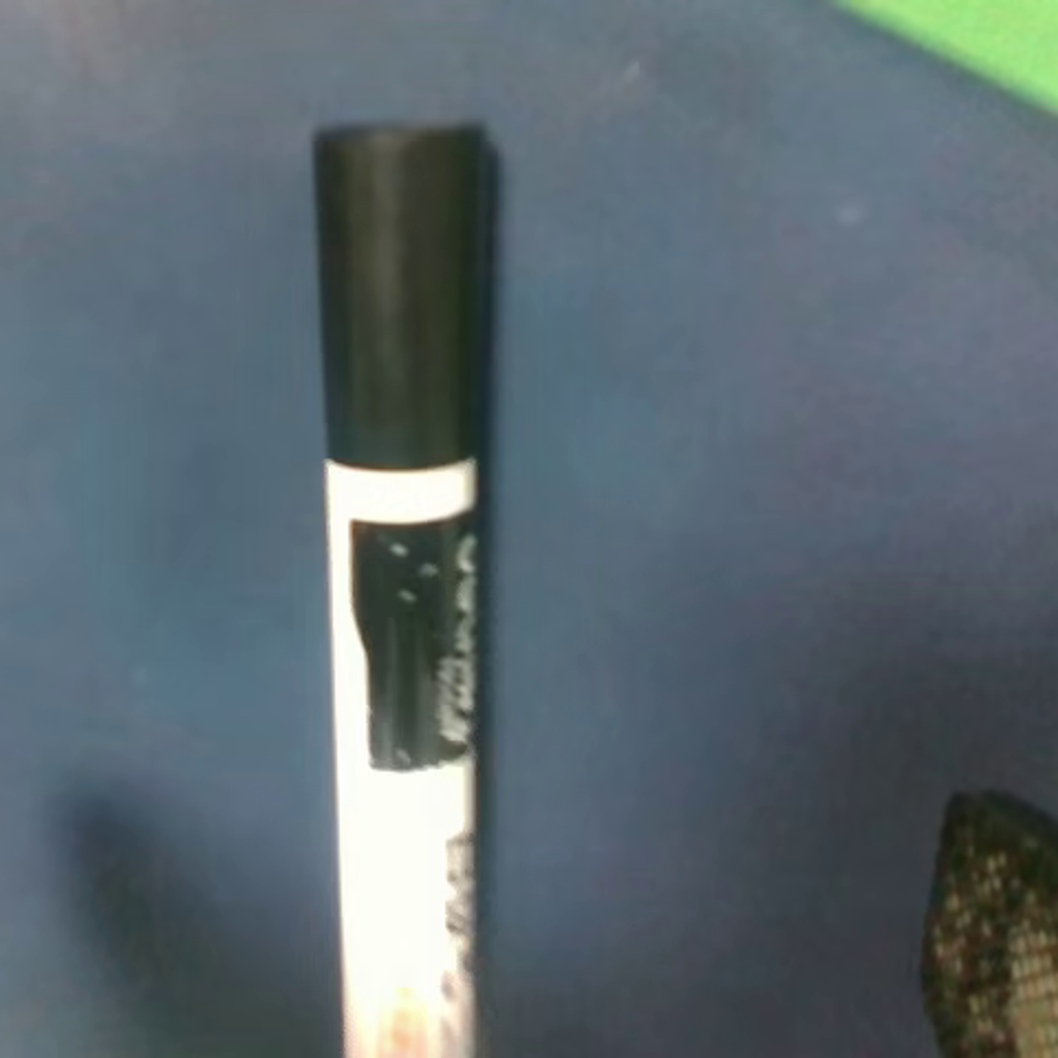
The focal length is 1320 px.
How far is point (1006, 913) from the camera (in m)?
0.104
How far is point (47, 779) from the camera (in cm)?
15.9
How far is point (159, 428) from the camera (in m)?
0.145
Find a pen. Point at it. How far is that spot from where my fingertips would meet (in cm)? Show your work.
Where the fingertips would meet: pixel (403, 878), depth ≈ 12.0 cm
Pen: pixel (402, 574), depth ≈ 13.2 cm
Forward = object depth − fingertip depth = 13.2 − 12.0 = 1.2 cm
Right of the fingertips ≈ 0.0 cm
Down from the fingertips ≈ -2.7 cm
Straight-line distance = √(forward² + right² + down²) = √(1.2² + 0.0² + (-2.7)²) = 3.0 cm
